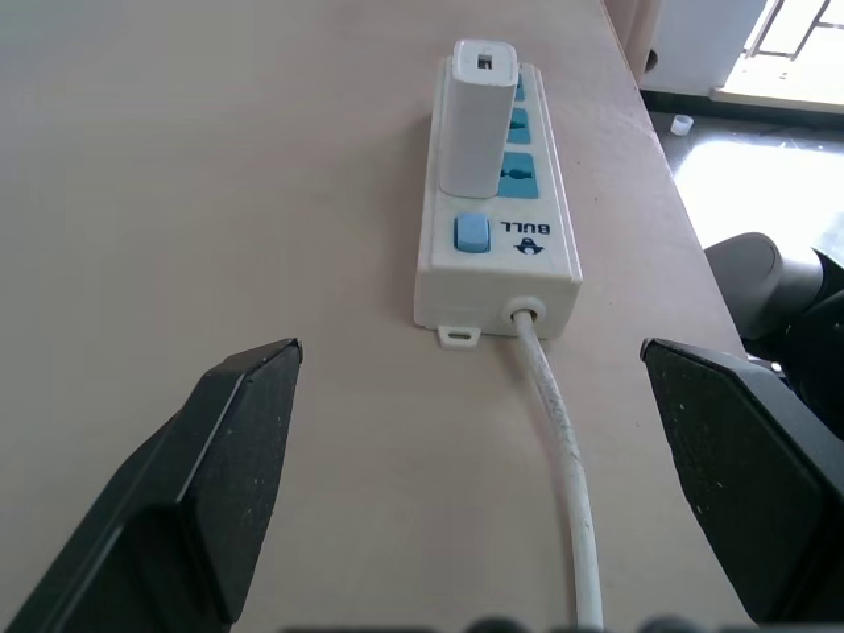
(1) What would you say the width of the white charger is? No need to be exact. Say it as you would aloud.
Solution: Twenty-three millimetres
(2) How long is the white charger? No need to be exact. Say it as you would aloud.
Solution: Fifty-five millimetres
